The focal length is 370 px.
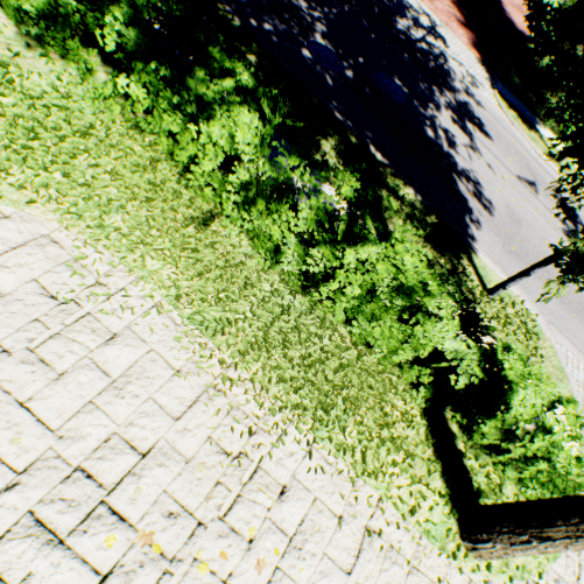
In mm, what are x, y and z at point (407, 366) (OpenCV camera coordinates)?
(1829, 1187, 5772)

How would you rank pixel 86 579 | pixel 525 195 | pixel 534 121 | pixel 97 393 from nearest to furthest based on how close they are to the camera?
pixel 86 579 < pixel 97 393 < pixel 525 195 < pixel 534 121

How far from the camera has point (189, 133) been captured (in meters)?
5.20

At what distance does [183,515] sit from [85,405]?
144cm

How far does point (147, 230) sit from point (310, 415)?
3.16 m

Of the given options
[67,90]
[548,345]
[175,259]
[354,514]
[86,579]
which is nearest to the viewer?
[86,579]

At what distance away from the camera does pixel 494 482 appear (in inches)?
214

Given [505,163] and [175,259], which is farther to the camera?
[505,163]

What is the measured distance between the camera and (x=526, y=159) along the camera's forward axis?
13284 mm

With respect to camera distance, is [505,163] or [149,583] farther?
[505,163]

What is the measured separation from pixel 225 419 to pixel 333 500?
160 cm

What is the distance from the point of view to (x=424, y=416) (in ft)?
17.9

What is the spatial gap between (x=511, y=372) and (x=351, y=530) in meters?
3.03

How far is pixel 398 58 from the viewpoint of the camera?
1206cm

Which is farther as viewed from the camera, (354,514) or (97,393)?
(354,514)

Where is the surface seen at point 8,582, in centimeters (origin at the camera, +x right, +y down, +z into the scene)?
(-218, 225, 286)

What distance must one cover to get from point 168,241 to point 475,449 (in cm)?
547

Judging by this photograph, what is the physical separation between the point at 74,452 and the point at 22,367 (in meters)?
0.95

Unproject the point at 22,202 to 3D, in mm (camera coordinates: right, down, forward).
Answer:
(-3057, -1010, 4421)

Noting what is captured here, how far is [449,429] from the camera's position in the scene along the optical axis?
547 cm

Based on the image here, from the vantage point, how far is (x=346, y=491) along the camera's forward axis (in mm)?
4376

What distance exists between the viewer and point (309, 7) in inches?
425

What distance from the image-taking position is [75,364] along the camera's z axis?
12.5 feet
